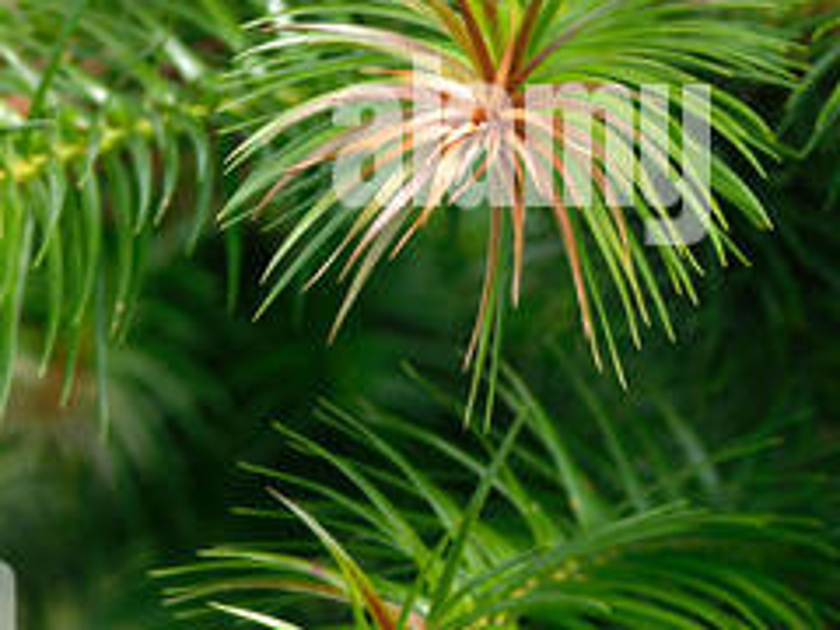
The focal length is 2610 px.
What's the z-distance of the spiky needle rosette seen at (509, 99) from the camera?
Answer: around 15.5 inches
